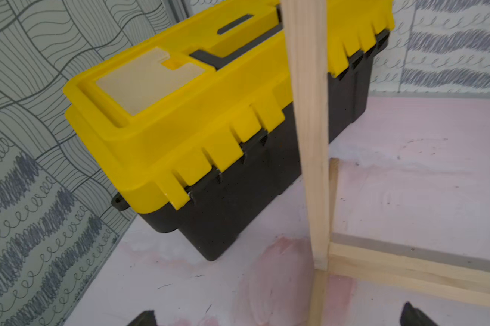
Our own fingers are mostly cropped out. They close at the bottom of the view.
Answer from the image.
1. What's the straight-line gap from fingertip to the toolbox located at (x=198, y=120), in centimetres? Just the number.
14.3
